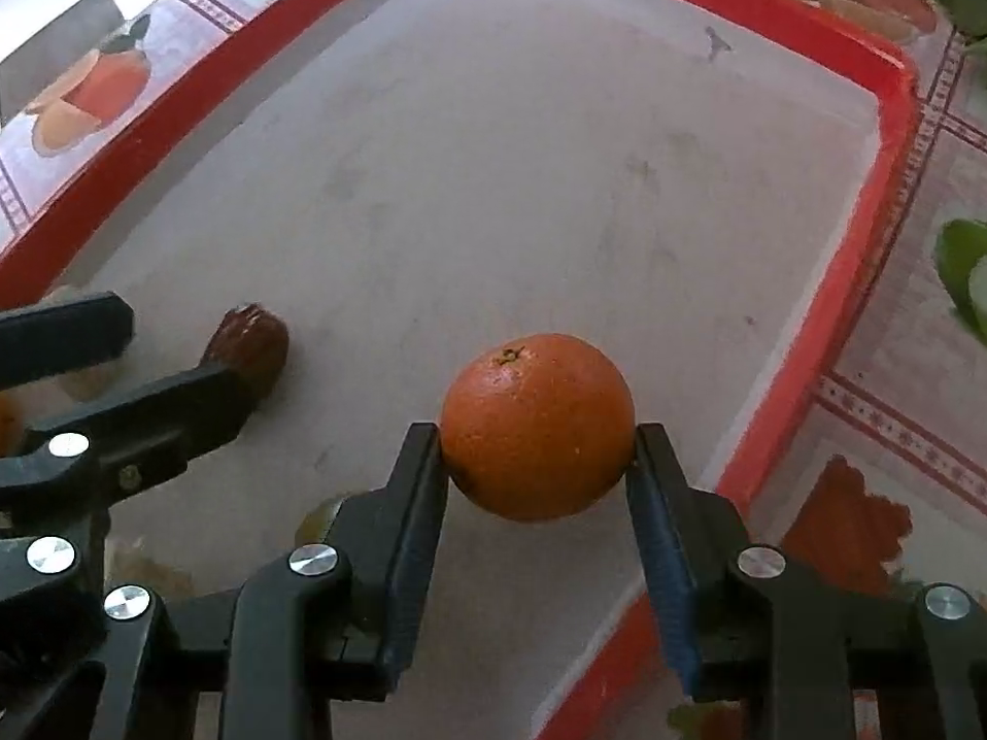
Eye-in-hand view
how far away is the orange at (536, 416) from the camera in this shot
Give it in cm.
Its depth is about 10.4 centimeters.
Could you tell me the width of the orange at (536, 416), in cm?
The orange at (536, 416): about 3.5 centimeters.
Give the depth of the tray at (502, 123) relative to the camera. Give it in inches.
Around 7.7 inches.
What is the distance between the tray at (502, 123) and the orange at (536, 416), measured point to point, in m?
That's roughly 0.116 meters.
